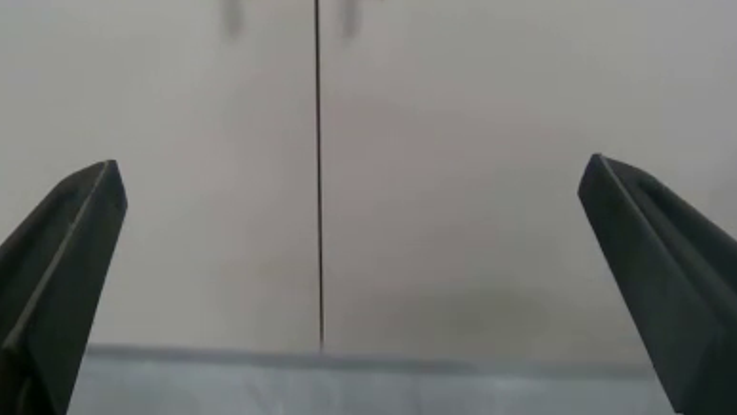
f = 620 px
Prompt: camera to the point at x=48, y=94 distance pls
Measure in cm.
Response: Roughly 47.9 centimetres.

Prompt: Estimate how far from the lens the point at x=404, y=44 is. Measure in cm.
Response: Roughly 46.2 centimetres.

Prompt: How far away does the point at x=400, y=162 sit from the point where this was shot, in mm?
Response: Roughly 543 millimetres.

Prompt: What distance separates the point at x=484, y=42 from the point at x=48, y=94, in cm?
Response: Roughly 34.4 centimetres.

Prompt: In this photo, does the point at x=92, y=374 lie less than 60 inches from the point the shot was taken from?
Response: Yes.

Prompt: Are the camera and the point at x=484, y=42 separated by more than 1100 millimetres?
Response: No.

